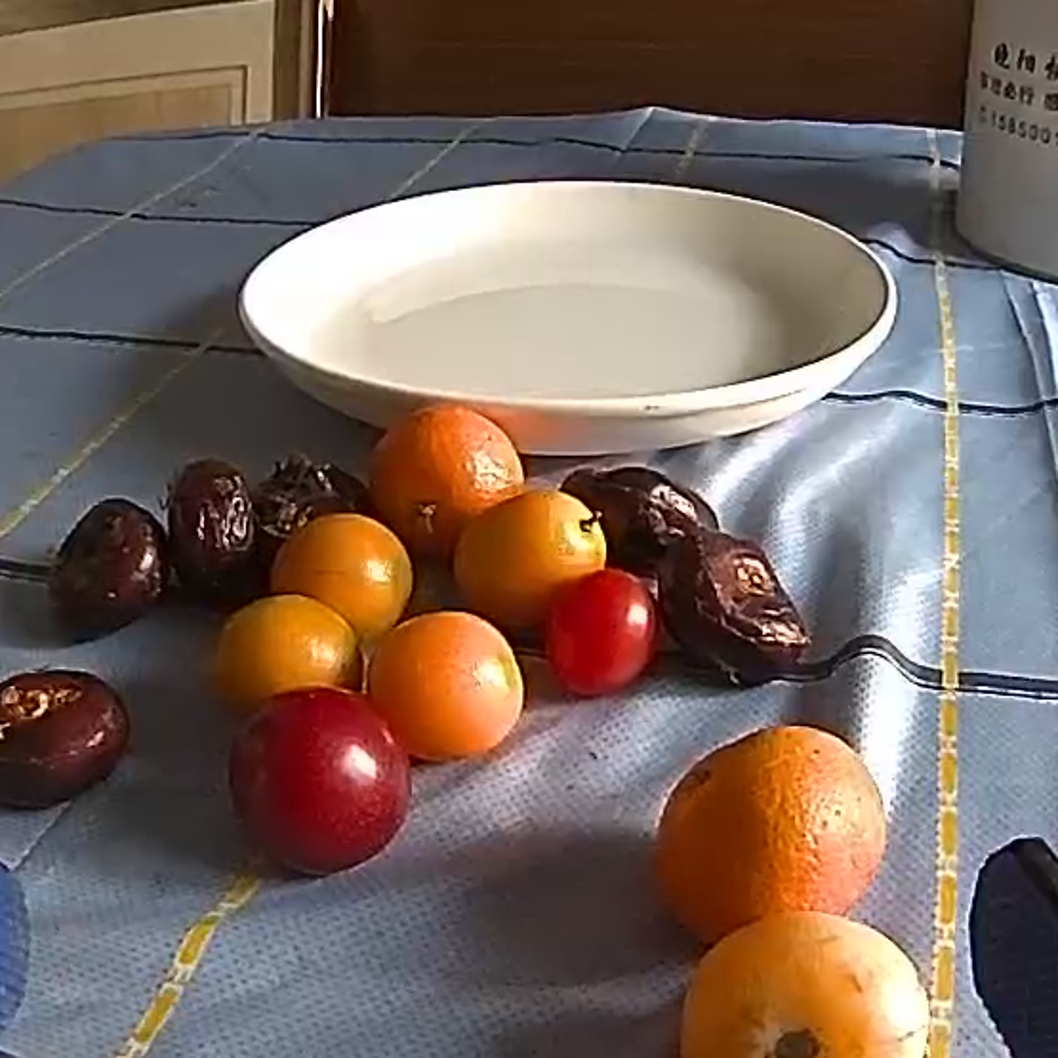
Input: For a two-finger grasp, how wide is the red apple at (323,778)?
Output: Something like 3.8 cm.
Input: depth of the red apple at (323,778)
Output: It's 23.9 cm away.
